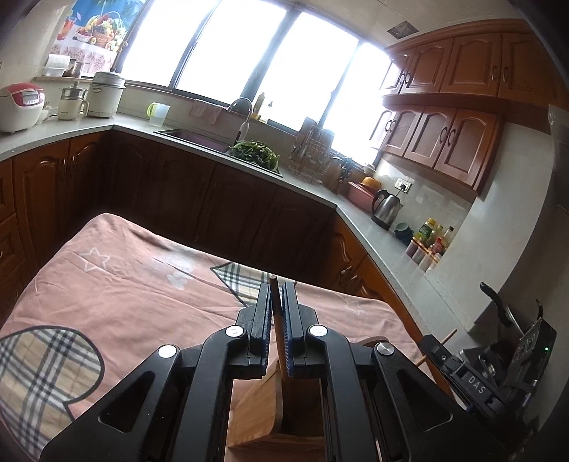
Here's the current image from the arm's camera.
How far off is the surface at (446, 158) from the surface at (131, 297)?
~1289 millimetres

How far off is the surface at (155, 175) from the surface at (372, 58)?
~2084 millimetres

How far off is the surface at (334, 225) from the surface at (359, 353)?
~1165 millimetres

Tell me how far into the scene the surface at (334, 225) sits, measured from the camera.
~1185 millimetres

